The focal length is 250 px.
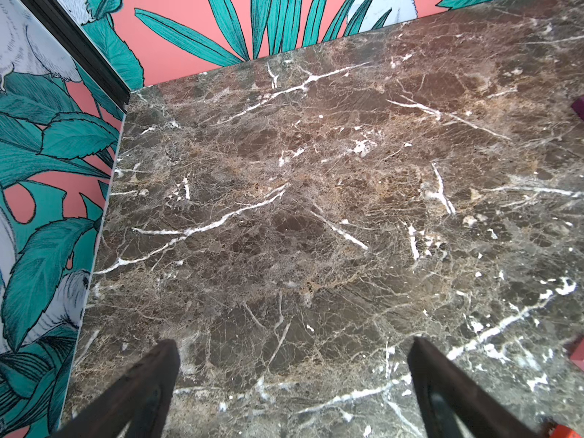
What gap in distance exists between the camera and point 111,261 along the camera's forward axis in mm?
342

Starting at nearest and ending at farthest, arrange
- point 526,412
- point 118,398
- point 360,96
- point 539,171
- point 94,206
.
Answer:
point 118,398
point 526,412
point 539,171
point 360,96
point 94,206

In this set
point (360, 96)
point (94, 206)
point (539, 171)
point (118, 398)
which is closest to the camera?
point (118, 398)

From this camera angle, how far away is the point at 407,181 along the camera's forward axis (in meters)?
0.322

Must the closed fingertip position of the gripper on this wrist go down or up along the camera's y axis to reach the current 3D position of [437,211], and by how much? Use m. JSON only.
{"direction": "up", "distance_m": 0.056}

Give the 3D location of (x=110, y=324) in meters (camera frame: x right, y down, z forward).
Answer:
(-0.225, 0.122, 0.307)

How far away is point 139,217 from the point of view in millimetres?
365

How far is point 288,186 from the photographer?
1.140 feet

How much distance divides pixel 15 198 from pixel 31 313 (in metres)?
0.134

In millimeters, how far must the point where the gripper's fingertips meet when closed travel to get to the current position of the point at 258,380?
199

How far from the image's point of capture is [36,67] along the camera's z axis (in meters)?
0.360

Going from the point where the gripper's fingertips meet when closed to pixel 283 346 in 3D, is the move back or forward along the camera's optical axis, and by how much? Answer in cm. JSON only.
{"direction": "forward", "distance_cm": 17.2}

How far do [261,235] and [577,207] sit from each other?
1.209ft

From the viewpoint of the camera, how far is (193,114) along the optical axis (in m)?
0.435

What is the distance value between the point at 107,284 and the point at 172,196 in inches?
5.36

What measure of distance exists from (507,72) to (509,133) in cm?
11.3

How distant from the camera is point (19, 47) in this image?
0.341 meters

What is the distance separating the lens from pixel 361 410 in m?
0.238

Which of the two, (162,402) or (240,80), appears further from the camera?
(240,80)

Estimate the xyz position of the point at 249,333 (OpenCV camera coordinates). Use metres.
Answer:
(-0.048, 0.119, 0.279)

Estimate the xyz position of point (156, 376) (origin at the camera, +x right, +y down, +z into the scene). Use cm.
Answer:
(-4.5, 4.9, 8.3)

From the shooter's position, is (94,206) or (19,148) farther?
(94,206)

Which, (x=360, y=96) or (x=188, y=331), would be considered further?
(x=360, y=96)

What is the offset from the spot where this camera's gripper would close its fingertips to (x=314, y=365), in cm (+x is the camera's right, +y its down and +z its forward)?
(2.3, 9.3, 16.1)

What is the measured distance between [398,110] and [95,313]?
0.495 m

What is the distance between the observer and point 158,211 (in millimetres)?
363

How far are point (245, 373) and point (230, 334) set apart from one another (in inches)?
1.62
